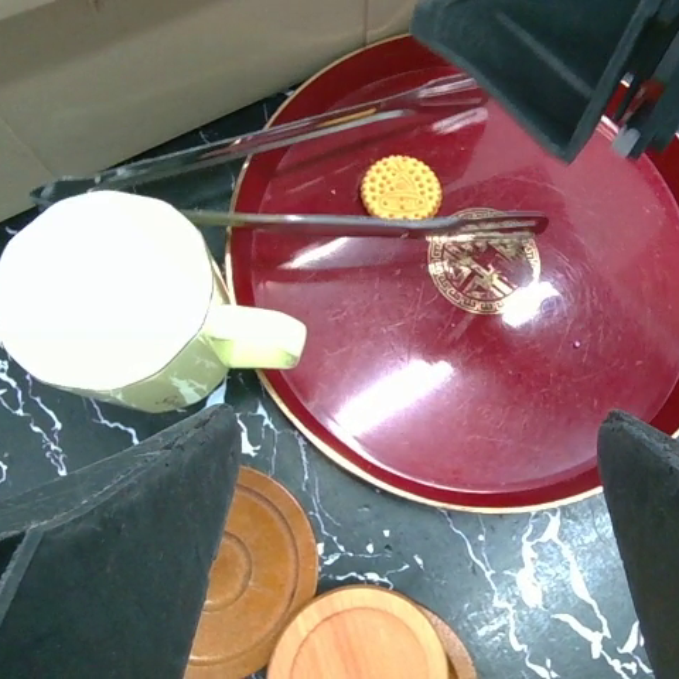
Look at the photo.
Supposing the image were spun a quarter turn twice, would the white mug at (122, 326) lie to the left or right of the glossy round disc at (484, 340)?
right
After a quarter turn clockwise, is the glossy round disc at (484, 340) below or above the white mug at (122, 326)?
below
